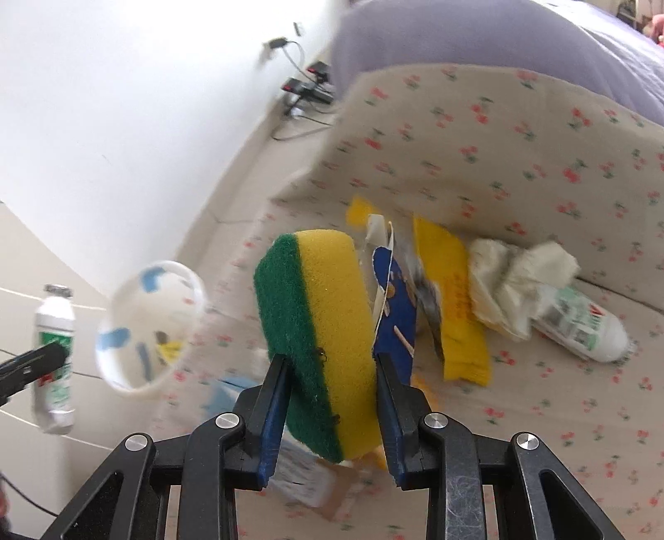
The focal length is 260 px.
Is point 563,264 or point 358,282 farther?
point 563,264

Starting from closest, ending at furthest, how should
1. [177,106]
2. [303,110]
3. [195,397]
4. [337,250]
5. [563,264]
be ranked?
1. [337,250]
2. [563,264]
3. [195,397]
4. [177,106]
5. [303,110]

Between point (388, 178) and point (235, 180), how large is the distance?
818 millimetres

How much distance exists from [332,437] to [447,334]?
0.394ft

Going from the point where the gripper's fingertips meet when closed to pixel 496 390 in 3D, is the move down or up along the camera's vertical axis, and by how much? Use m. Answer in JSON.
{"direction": "down", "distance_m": 0.045}

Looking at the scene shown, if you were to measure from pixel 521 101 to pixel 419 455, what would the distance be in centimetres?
20.5

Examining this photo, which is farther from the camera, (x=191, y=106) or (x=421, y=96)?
(x=191, y=106)

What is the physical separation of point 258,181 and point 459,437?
1.056 m

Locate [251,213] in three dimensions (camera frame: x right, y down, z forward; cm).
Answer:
(-30.6, -24.2, 94.0)

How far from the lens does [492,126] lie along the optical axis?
147 mm

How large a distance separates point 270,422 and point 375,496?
0.478ft

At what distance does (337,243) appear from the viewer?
0.108 meters

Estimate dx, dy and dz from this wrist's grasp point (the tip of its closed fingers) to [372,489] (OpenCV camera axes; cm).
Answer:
(2.5, 11.2, 2.7)

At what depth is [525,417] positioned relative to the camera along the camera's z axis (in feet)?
0.500

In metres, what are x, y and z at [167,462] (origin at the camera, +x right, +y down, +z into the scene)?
(-0.046, 0.049, 0.052)

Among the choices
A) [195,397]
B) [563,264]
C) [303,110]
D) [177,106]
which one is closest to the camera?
[563,264]

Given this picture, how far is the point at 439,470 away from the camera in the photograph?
5.4 cm

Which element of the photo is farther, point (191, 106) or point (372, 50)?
point (191, 106)

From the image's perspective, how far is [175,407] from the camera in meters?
0.214

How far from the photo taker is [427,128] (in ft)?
0.565

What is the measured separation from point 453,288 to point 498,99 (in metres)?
0.145

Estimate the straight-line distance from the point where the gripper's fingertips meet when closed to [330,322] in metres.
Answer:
0.036

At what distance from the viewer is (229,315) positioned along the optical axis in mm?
255

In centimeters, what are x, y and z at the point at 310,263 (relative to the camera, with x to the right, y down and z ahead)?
(-1.0, -0.6, 10.1)

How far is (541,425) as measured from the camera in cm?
14.4

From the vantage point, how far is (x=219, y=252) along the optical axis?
32.99 inches

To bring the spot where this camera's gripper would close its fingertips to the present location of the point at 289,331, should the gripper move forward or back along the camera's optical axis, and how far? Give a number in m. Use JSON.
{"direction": "back", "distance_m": 0.025}
